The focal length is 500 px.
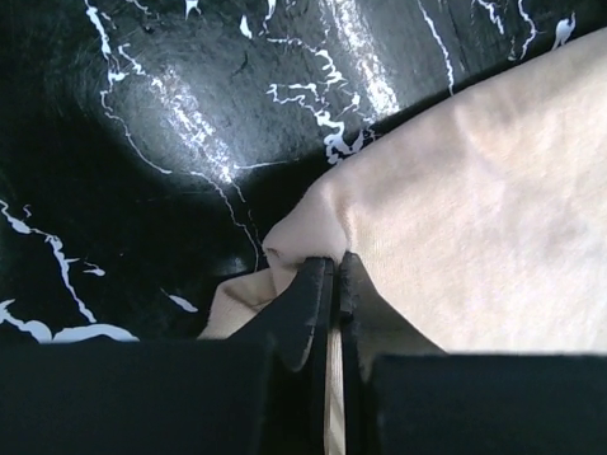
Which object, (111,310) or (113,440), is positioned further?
(111,310)

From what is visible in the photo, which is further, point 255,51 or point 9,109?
point 255,51

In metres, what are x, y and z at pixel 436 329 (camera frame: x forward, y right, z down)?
(0.177, 0.048, 0.037)

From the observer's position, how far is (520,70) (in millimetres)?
182

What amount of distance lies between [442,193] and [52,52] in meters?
0.120

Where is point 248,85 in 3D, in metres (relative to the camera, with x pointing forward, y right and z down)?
(0.148, -0.016, -0.042)

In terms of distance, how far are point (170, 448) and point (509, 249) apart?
0.178m

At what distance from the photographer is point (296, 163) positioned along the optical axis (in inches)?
6.35

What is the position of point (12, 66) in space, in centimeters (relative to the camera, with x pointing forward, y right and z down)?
(12.2, -7.0, -3.9)

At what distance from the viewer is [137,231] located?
14.6 cm

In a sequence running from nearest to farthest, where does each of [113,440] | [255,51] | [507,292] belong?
[113,440] < [255,51] < [507,292]

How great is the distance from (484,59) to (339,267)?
0.359 feet

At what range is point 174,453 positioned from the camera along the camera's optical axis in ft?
0.104

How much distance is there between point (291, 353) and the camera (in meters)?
0.075

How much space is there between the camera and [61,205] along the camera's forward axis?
136 mm

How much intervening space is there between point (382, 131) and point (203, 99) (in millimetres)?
63

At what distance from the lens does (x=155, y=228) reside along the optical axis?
0.486ft

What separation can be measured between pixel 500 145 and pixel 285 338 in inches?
5.02

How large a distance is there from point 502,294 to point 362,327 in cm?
12.3

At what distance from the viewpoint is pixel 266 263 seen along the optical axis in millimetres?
167

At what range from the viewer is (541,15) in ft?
0.619

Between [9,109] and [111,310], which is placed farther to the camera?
[111,310]

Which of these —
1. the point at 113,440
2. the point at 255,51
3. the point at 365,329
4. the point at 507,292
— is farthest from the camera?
the point at 507,292
